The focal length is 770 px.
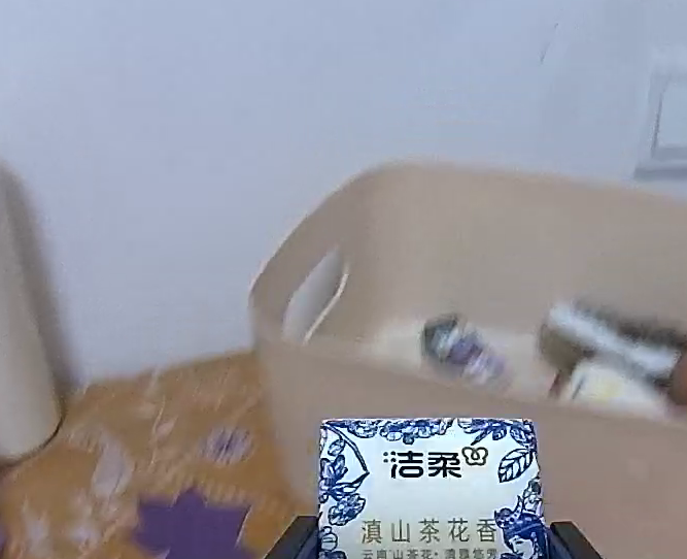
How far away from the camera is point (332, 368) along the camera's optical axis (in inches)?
11.74

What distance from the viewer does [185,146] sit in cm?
43.4

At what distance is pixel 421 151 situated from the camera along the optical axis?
48.0 cm

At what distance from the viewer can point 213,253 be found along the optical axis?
470 mm

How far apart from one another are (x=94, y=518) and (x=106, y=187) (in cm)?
18.2

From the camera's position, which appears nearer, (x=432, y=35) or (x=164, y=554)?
(x=164, y=554)

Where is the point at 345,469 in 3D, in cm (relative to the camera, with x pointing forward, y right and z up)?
(14.6, 0.0, -3.6)

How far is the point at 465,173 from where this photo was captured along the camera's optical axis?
45.3 cm

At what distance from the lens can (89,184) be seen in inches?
16.74

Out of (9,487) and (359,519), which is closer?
(359,519)

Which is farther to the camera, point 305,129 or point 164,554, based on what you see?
point 305,129

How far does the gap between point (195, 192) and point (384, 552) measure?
34.3 centimetres

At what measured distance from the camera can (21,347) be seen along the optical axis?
0.399m

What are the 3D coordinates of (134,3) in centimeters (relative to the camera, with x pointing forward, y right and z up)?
(38.6, -11.4, 14.7)

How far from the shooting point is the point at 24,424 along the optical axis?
0.411 meters

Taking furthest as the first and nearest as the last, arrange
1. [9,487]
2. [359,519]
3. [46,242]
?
[46,242] → [9,487] → [359,519]

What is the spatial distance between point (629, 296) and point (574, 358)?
0.183ft

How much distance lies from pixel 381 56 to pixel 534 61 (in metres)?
0.102

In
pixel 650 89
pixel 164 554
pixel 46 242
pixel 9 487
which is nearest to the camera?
pixel 164 554

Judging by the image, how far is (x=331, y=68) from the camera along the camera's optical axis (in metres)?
0.438

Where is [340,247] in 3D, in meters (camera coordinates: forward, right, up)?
(0.437, -0.002, 0.018)

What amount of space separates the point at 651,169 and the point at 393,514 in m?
0.471

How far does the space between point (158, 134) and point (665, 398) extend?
0.308m
